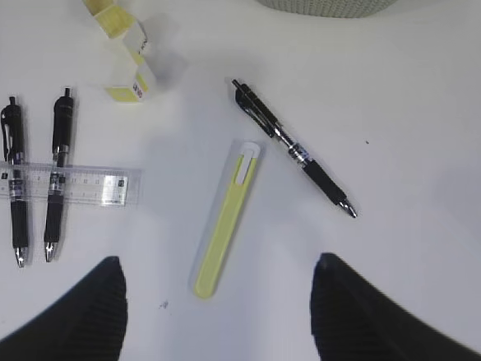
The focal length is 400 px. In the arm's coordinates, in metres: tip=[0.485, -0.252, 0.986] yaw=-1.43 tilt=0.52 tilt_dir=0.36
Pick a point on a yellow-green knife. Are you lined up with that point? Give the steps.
Yellow-green knife: pixel (226, 217)
Spot straight below the gripper: (242, 233)
Gap right in the image ~ -0.011 m
Gap up in the image ~ 0.013 m
Image right, in the arm's axes = (cos(yaw), sin(yaw)) = (cos(-1.43), sin(-1.43)) = (0.140, -0.990)
Image up, in the arm's axes = (-sin(yaw), cos(yaw)) = (0.990, 0.140)
Move = gap right * image right + gap up * image up = -0.011 * (0.140, -0.990) + 0.013 * (0.990, 0.140) = (0.011, 0.013) m
Goal = tip + move = (0.485, -0.252) + (0.011, 0.013) = (0.496, -0.239) m
Distance to move = sqrt(0.011**2 + 0.013**2) = 0.017 m
Lined up (within 0.02 m)? 0.017 < 0.02, so yes
